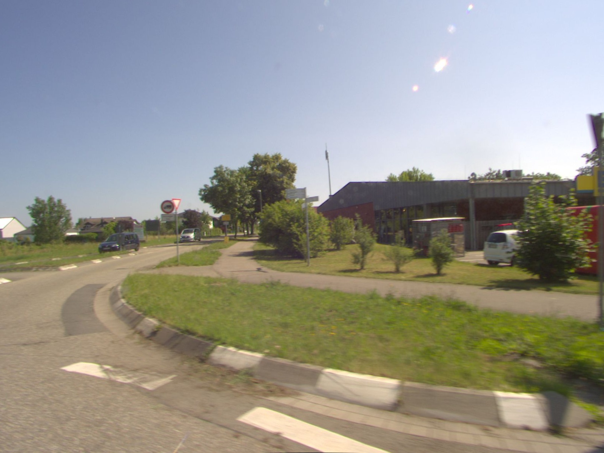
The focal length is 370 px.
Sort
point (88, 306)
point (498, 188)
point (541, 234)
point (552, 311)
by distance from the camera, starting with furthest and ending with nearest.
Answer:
point (498, 188)
point (541, 234)
point (88, 306)
point (552, 311)

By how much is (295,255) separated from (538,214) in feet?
41.2

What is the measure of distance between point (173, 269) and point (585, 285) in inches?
547

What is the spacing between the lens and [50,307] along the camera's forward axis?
7.72 metres

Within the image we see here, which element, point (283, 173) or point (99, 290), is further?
point (283, 173)

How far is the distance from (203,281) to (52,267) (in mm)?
9729

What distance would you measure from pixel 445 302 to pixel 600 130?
362 cm

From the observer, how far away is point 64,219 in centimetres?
4463

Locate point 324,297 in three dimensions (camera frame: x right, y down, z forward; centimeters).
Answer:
(46, 141, 765)

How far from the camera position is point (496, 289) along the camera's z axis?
9014 mm

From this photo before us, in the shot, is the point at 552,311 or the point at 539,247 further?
the point at 539,247

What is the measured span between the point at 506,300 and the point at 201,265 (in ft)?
42.2

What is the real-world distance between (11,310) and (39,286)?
3869 mm

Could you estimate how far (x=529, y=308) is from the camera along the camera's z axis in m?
6.80

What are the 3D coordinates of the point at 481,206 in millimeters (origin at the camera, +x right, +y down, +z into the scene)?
(15591, -1670, 31841)

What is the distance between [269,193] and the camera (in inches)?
1952

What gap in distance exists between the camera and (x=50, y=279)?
488 inches

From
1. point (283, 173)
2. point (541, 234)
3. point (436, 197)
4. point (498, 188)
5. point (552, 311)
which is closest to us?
point (552, 311)

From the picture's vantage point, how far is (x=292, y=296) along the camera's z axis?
25.9 feet

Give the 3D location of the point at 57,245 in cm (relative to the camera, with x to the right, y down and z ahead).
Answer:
(-2556, 196, 3945)

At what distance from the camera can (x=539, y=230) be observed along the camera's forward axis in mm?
10109

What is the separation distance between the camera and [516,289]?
898cm
